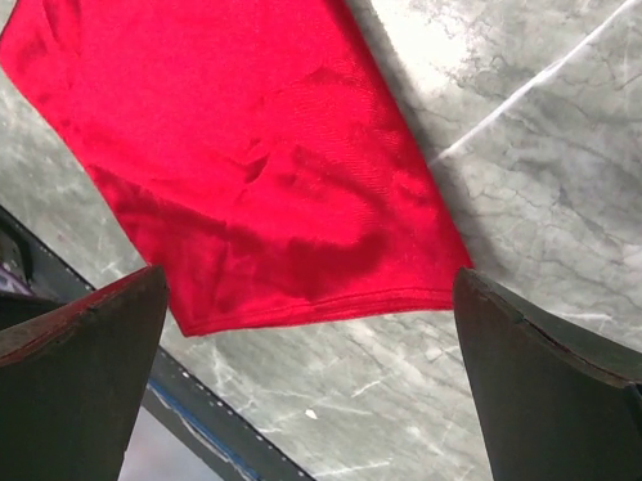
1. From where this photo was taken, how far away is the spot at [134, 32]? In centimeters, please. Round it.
Close to 25 cm.
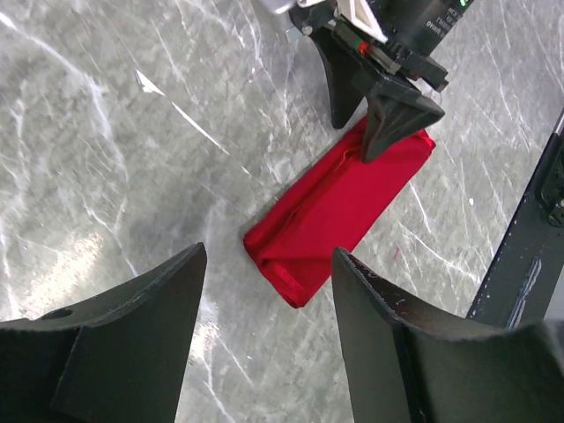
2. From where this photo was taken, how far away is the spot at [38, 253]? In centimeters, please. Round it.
Close to 24 cm.
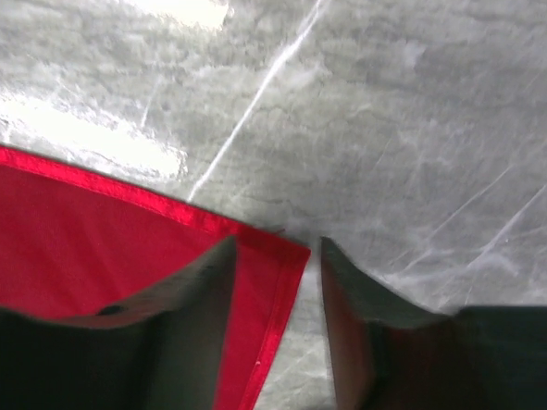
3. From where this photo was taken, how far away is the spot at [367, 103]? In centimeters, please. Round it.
Close to 13 cm.
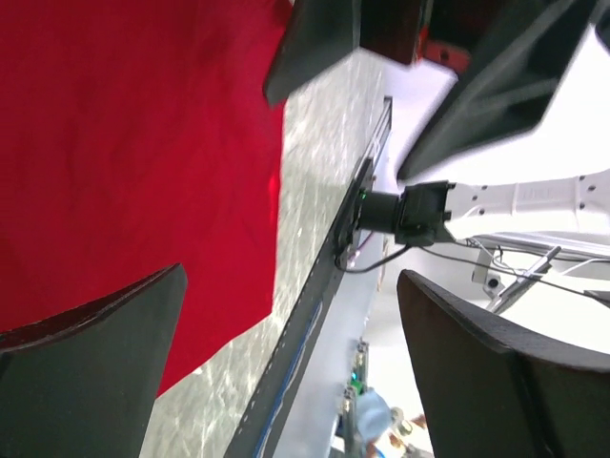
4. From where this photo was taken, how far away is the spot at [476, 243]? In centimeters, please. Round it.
Close to 88 cm.
